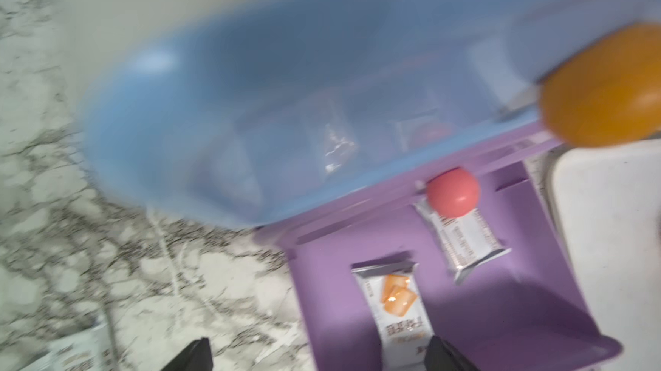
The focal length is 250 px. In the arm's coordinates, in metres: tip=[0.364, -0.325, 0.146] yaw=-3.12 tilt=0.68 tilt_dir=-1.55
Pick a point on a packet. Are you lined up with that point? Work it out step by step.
Packet: pixel (385, 282)
Where the gripper would land if lowered straight down: (314, 302)
Error right in the picture: about 0.059 m
Error up in the picture: about 0.017 m
Picture right, in the arm's axes = (cos(yaw), sin(yaw)) = (cos(-3.12), sin(-3.12)) = (-1.000, -0.022)
Picture up, in the arm's axes = (-sin(yaw), cos(yaw)) = (0.022, -1.000)
Move = error right * picture right + error up * picture up = 0.059 * (-1.000, -0.022) + 0.017 * (0.022, -1.000) = (-0.059, -0.018) m
New position = tip + move = (0.364, -0.325) + (-0.059, -0.018) = (0.305, -0.343) m
Length of the move = sqrt((-0.059)^2 + (-0.018)^2) = 0.062 m
Lined up (within 0.02 m)? 0.062 >= 0.02, so no
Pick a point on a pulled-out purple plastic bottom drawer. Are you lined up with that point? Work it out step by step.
Pulled-out purple plastic bottom drawer: pixel (516, 319)
Where the gripper would land if lowered straight down: (314, 302)
Error right in the picture: about 0.173 m
Error up in the picture: about -0.014 m
Picture right, in the arm's axes = (cos(yaw), sin(yaw)) = (cos(-3.12), sin(-3.12)) = (-1.000, -0.022)
Picture up, in the arm's axes = (-sin(yaw), cos(yaw)) = (0.022, -1.000)
Move = error right * picture right + error up * picture up = 0.173 * (-1.000, -0.022) + (-0.014) * (0.022, -1.000) = (-0.173, 0.010) m
New position = tip + move = (0.364, -0.325) + (-0.173, 0.010) = (0.191, -0.315) m
Length of the move = sqrt((-0.173)^2 + 0.010^2) = 0.173 m
Lined up (within 0.02 m)? 0.173 >= 0.02, so no
